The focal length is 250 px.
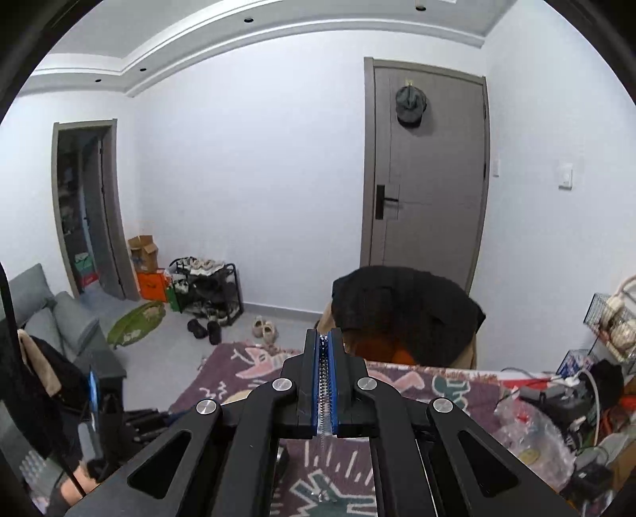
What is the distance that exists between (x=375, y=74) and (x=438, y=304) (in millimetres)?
1516

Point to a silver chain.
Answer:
(325, 382)

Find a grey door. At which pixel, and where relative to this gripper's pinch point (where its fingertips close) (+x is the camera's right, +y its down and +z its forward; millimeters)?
(429, 179), offset (721, -669, 1311)

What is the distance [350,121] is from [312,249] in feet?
3.174

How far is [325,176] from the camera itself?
5.222 feet

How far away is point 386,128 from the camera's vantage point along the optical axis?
136.3 cm

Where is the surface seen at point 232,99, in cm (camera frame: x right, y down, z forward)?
(-69.1, -134.4, 144.7)

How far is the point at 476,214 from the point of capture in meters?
1.452

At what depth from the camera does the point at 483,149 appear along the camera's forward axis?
1259 mm

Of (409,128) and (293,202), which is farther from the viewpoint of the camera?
(293,202)

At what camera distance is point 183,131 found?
1.604 meters

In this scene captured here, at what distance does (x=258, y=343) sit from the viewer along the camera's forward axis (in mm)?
1780

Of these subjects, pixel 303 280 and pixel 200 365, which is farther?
pixel 303 280

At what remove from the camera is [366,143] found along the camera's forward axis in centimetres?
143.2

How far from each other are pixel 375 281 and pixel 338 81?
56.57 inches

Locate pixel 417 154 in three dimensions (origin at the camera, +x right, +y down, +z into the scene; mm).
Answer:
(630, -783, 1392)

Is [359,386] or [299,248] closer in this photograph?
[359,386]

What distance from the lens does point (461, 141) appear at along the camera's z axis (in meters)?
1.280

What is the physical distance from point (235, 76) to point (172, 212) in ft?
4.385
